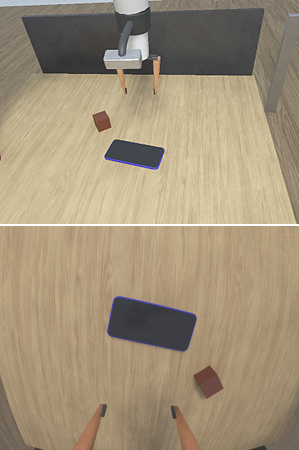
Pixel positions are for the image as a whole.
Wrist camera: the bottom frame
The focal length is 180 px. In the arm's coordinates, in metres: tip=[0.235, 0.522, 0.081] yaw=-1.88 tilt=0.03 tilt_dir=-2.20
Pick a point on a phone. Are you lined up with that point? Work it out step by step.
Phone: pixel (150, 324)
Spot straight below the gripper: (137, 350)
Error right in the image ≈ 0.024 m
Error up in the image ≈ 0.054 m
Image right, in the arm's axes = (cos(yaw), sin(yaw)) = (cos(-1.88), sin(-1.88)) = (-0.304, -0.953)
Image up, in the arm's axes = (-sin(yaw), cos(yaw)) = (0.953, -0.304)
Move = error right × image right + error up × image up = 0.024 × (-0.304, -0.953) + 0.054 × (0.953, -0.304) = (0.044, -0.039) m
Goal = tip + move = (0.235, 0.522) + (0.044, -0.039) = (0.279, 0.483) m
Length of the move = √(0.044² + (-0.039)²) = 0.059 m
Lined up (within 0.02 m)? 0.059 ≥ 0.02, so no
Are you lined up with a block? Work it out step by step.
Block: pixel (208, 382)
Spot straight below the gripper: (137, 350)
Error right in the image ≈ 0.139 m
Error up in the image ≈ -0.049 m
Image right, in the arm's axes = (cos(yaw), sin(yaw)) = (cos(-1.88), sin(-1.88)) = (-0.304, -0.953)
Image up, in the arm's axes = (-sin(yaw), cos(yaw)) = (0.953, -0.304)
Move = error right × image right + error up × image up = 0.139 × (-0.304, -0.953) + (-0.049) × (0.953, -0.304) = (-0.089, -0.118) m
Goal = tip + move = (0.235, 0.522) + (-0.089, -0.118) = (0.146, 0.404) m
Length of the move = √((-0.089)² + (-0.118)²) = 0.148 m
Lined up (within 0.02 m)? 0.148 ≥ 0.02, so no
